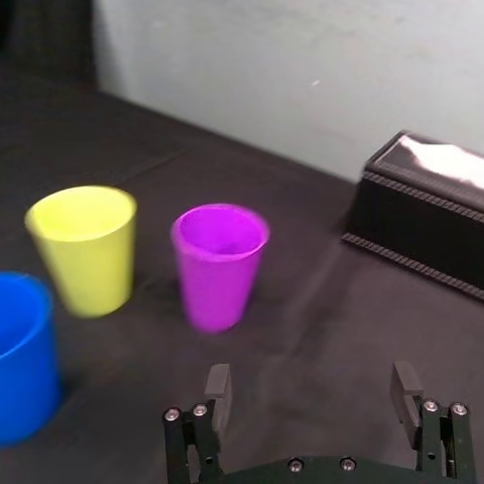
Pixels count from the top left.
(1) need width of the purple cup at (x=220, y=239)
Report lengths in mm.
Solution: Probably around 58mm.
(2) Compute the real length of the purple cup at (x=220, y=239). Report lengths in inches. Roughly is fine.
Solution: I'd say 4in.
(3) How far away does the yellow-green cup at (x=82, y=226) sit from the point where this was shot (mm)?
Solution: The depth is 301mm.
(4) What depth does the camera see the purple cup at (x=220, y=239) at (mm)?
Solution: 316mm or so.
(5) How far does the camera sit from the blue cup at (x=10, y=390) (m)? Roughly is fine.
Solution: The camera is 0.19m from the blue cup at (x=10, y=390).
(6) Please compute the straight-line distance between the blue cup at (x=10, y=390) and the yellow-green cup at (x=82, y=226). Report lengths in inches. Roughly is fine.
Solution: Around 6in.
